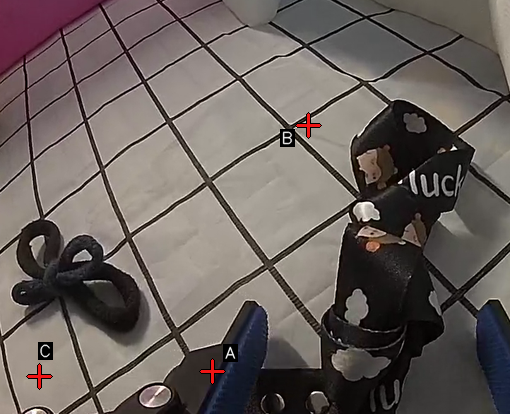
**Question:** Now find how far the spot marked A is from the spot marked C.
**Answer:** Around 4.0 inches

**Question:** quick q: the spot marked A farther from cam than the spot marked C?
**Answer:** No

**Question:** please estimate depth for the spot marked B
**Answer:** Around 6.9 inches

